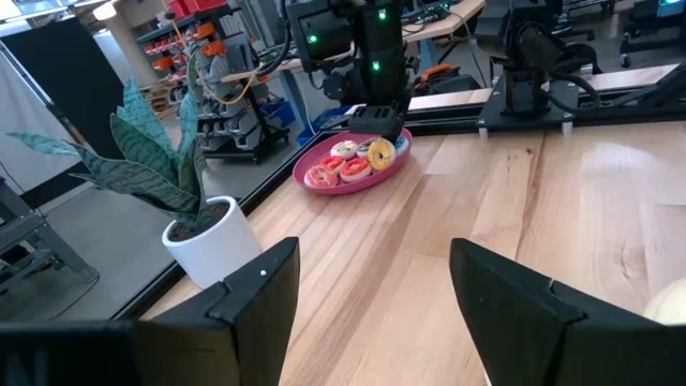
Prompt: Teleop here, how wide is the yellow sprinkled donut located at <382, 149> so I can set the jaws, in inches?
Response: 1.7 inches.

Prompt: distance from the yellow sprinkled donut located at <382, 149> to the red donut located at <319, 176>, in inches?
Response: 3.9 inches.

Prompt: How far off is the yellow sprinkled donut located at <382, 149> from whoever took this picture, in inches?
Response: 19.5 inches.

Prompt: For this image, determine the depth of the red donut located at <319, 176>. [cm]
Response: 51.9 centimetres.

